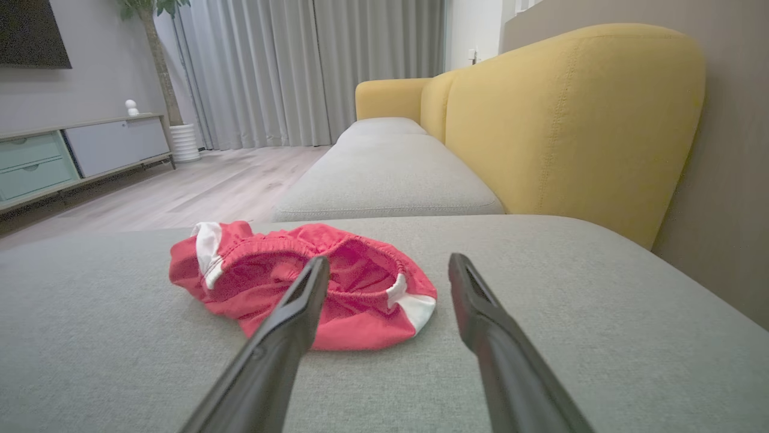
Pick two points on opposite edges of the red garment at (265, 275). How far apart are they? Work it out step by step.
Real size ≈ 24.1 cm
Endpoints: (172, 258), (434, 308)
Size in pixels = √((434 - 172)² + (308 - 258)²) = 267 px
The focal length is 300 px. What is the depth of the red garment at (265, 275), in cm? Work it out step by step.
Distance from the camera = focal length × real size / size in pixels = 300 × 24.1 / 267 = 27.1 cm
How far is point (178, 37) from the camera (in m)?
3.165
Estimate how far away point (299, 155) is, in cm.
306.5
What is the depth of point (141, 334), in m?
0.256
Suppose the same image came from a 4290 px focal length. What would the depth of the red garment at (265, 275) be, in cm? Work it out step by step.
Distance from the camera = focal length × real size / size in pixels = 4290 × 24.1 / 267 = 387.2 cm
